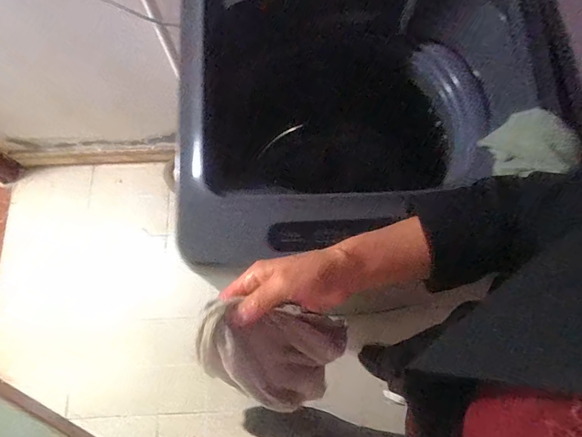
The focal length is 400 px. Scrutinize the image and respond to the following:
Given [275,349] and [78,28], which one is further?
[78,28]

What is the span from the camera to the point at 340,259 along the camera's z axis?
1.241 ft

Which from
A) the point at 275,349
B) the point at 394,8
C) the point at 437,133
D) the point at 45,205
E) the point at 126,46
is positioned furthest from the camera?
the point at 45,205

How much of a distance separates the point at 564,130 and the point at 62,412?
4.749 feet

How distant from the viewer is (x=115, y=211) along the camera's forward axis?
1443 mm

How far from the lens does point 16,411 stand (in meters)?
1.078

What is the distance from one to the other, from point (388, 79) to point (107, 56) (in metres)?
0.690

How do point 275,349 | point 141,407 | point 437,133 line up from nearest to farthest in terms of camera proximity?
point 275,349 < point 437,133 < point 141,407

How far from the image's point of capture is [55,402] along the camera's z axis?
4.006 ft

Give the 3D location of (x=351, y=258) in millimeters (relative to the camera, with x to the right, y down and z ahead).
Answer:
(59, 39, 383)

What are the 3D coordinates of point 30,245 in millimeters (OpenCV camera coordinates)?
(-912, 95, 1388)

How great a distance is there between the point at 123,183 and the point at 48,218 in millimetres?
289

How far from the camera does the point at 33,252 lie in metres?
1.387

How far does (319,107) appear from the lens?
2.882 ft

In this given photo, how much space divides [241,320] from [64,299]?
4.235 feet

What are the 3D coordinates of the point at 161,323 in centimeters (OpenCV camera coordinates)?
(-44.5, 36.1, 136.1)

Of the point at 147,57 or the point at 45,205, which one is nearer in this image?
the point at 147,57

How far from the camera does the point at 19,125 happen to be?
121.7cm

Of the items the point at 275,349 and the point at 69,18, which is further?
the point at 69,18

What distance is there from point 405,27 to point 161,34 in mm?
519

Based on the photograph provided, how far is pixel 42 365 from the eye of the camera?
50.46 inches

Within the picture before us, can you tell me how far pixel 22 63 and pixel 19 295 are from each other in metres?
0.777

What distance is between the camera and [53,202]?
55.58 inches
